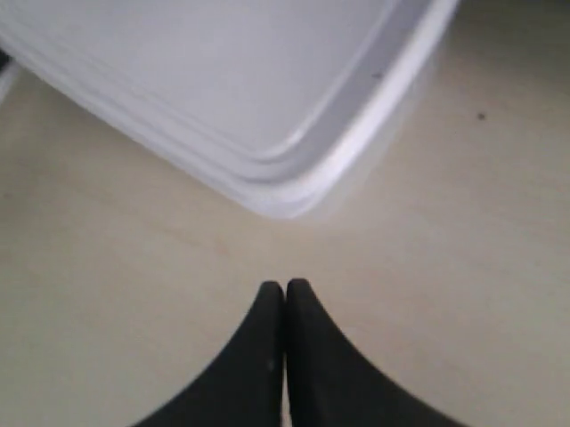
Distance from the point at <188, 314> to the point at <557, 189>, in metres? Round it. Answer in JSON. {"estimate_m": 0.16}
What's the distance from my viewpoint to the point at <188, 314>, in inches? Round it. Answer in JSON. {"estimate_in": 7}
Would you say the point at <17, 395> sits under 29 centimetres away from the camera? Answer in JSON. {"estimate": true}
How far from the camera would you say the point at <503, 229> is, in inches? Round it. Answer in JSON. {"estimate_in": 7}
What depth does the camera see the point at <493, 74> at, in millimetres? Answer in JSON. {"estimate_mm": 188}
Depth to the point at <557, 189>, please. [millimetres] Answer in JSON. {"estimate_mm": 169}
